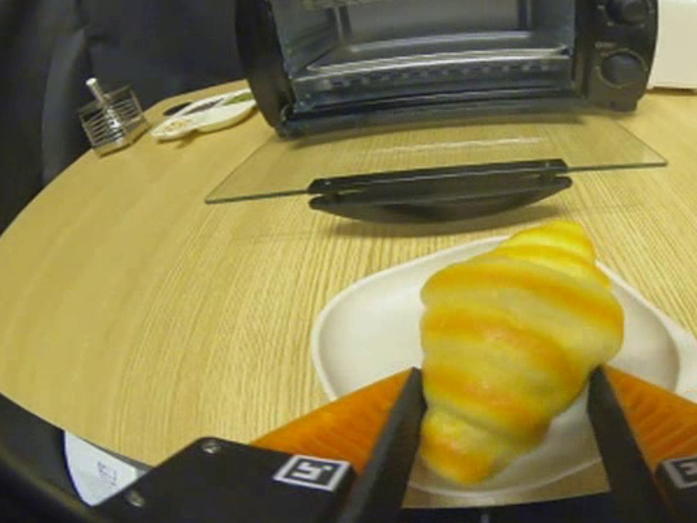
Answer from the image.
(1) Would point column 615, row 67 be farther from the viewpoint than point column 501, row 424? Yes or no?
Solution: yes
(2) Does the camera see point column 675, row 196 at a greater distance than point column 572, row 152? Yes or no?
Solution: no
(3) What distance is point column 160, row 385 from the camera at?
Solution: 9.5 inches
